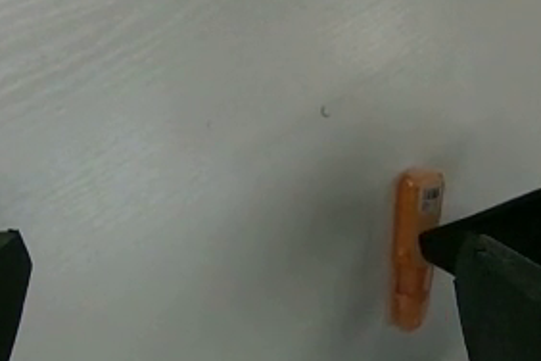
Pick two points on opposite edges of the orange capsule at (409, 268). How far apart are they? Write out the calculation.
Physical size ≈ 8.3 cm
Edge pixels: (401, 328), (423, 170)
Size in pixels = √((423 - 401)² + (328 - 170)²) = 160 px
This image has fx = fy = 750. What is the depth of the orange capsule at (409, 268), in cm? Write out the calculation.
Distance from the camera = focal length · physical size / size in pixels = 750 · 8.3 / 160 = 38.9 cm
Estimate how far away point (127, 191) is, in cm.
27.3
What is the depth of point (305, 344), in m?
0.351
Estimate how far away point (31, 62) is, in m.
0.241
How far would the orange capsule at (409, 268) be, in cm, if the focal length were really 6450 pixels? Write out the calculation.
Distance from the camera = focal length · physical size / size in pixels = 6450 · 8.3 / 160 = 334.6 cm
